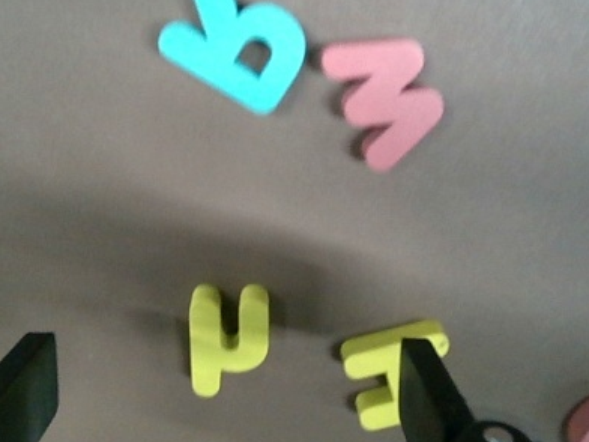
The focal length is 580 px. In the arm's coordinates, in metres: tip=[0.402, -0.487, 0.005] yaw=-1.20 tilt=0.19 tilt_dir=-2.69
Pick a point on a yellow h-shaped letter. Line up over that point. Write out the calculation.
Yellow h-shaped letter: at (206, 342)
Where the gripper would land: (230, 349)
Offset right in the image ≈ -0.008 m
Offset up in the image ≈ 0.002 m
Image right, in the arm's axes = (cos(yaw), sin(yaw)) = (cos(-1.20), sin(-1.20)) = (0.362, -0.932)
Image up, in the arm's axes = (-sin(yaw), cos(yaw)) = (0.932, 0.362)
Move = offset right * image right + offset up * image up = -0.008 * (0.362, -0.932) + 0.002 * (0.932, 0.362) = (-0.001, 0.008) m
Target = tip + move = (0.402, -0.487) + (-0.001, 0.008) = (0.401, -0.479) m
Length of the move = sqrt((-0.001)^2 + 0.008^2) = 0.008 m
Lined up to begin with (within 0.02 m)? 0.008 < 0.02, so yes
